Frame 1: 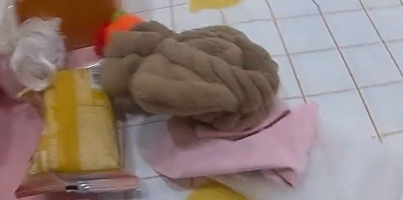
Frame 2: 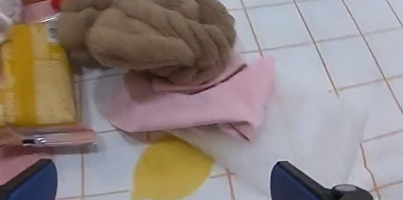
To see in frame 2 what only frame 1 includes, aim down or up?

Up

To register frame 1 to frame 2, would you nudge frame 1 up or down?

Up

